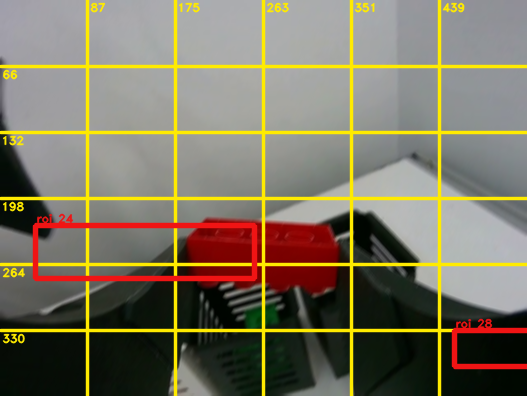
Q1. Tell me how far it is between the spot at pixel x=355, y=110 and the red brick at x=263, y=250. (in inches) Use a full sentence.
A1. The Euclidean distance from the spot at pixel x=355, y=110 to the red brick at x=263, y=250 measures 18.9 inches.

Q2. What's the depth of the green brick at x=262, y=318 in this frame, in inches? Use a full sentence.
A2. The camera is separated from the green brick at x=262, y=318 by 12.1 inches.

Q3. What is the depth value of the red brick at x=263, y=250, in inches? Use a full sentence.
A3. The red brick at x=263, y=250 appears at a camera distance of 5.2 inches.

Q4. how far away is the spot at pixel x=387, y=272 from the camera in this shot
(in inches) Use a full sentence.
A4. From the lens, the spot at pixel x=387, y=272 is about 4.1 inches away.

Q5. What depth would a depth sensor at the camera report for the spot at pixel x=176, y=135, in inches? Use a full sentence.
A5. The distance between the lens and the spot at pixel x=176, y=135 is 18.9 inches.

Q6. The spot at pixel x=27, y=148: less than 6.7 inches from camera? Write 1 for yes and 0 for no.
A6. 0

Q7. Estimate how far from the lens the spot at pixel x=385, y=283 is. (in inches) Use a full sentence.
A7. The estimated depth of the spot at pixel x=385, y=283 from the camera is 3.7 inches.

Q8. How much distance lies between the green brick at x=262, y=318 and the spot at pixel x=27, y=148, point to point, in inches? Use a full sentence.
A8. The straight-line distance between the green brick at x=262, y=318 and the spot at pixel x=27, y=148 is 15.1 inches.

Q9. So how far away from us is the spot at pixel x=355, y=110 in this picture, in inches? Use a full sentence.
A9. The depth at the spot at pixel x=355, y=110 is 21.8 inches.

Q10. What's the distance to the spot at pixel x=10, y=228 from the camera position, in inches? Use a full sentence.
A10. The spot at pixel x=10, y=228 lies at roughly 7.9 inches from the camera.

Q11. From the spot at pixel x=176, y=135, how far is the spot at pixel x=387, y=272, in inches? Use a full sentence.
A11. The spot at pixel x=176, y=135 and the spot at pixel x=387, y=272 sit about 17.0 inches from each other.

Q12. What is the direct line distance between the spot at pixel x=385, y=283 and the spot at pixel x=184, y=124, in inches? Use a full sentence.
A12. The segment joining the spot at pixel x=385, y=283 and the spot at pixel x=184, y=124 has a length of 17.1 inches.

